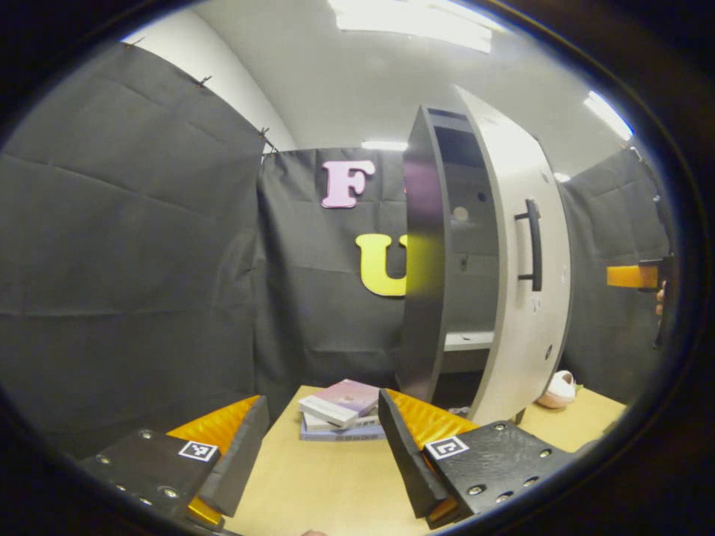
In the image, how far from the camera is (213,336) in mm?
772

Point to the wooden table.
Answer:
(325,491)

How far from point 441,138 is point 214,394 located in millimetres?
1327

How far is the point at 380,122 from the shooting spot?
2565mm

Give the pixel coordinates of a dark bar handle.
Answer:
(535, 244)

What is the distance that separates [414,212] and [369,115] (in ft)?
8.622

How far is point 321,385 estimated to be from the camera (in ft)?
3.323

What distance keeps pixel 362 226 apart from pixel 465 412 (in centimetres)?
103.0

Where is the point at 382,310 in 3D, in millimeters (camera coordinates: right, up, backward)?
(120, -224, -1084)

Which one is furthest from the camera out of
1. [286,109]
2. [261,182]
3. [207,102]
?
[286,109]

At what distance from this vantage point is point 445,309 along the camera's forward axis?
45.0cm

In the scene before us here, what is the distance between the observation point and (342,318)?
1.066m

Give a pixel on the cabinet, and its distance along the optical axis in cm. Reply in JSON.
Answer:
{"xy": [429, 260], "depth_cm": 56.1}

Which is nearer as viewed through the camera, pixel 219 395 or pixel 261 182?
pixel 219 395

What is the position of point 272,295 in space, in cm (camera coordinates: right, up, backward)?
(-40.1, -15.3, -107.5)

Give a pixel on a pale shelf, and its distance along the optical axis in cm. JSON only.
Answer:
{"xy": [468, 340], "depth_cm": 49.1}

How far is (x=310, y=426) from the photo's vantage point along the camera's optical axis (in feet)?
1.583

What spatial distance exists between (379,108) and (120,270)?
3.051 meters

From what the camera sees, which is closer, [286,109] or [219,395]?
[219,395]

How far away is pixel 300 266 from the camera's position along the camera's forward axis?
1.113 m

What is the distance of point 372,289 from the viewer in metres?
1.112
